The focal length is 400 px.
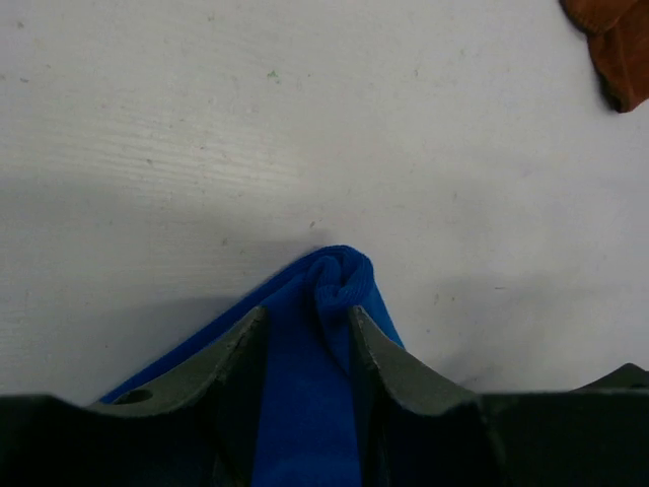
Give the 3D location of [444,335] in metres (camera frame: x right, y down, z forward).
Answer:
(0.073, 0.057, 0.254)

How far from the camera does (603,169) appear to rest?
13.25 inches

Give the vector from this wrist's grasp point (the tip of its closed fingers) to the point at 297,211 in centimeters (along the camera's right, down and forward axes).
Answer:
(-0.8, -4.1, 4.1)

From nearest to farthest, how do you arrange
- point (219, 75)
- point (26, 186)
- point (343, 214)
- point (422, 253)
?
1. point (26, 186)
2. point (219, 75)
3. point (343, 214)
4. point (422, 253)

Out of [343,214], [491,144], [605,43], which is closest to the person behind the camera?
[343,214]

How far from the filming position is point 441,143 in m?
0.233

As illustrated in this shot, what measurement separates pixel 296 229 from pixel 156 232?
6.2 cm

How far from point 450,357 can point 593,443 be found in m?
0.242

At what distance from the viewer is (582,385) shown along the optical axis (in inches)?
14.37

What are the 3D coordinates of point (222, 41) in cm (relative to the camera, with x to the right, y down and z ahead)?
(-4.5, -8.5, 16.2)

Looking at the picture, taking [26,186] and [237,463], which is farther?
[26,186]

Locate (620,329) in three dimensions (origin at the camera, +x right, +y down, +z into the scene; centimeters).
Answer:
(28.9, 8.2, 39.1)

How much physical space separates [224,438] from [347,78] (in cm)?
17.1

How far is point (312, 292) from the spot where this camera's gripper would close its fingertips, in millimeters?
31

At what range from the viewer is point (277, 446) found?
193mm

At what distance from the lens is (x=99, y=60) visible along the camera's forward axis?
141 millimetres

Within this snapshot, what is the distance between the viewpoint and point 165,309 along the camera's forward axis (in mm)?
163

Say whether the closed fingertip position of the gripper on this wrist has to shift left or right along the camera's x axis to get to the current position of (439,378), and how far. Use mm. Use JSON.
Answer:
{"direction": "right", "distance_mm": 31}

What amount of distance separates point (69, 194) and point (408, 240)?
0.164 m

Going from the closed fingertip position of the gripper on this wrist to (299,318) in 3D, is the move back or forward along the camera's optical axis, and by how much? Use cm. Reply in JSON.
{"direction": "forward", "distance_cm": 3.4}

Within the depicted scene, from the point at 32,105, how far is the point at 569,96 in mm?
333

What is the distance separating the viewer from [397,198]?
0.722 feet

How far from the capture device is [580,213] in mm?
325

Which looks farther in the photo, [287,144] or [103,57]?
[287,144]

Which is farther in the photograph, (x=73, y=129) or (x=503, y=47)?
(x=503, y=47)

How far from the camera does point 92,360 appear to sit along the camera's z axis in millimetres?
150

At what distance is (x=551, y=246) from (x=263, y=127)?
24.7 cm
